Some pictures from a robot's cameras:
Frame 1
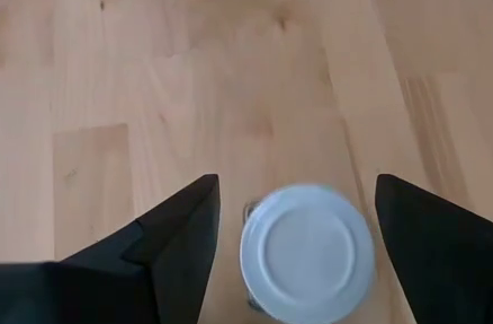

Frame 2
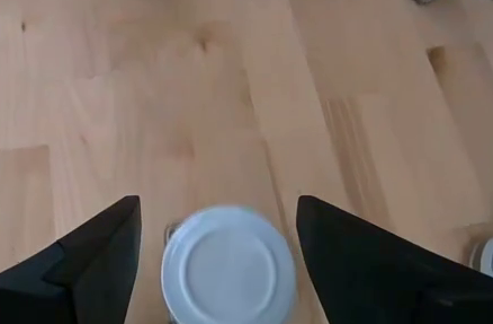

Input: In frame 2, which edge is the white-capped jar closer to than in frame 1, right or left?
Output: left
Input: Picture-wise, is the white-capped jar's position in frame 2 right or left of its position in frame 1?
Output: left
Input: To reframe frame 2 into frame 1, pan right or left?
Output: left
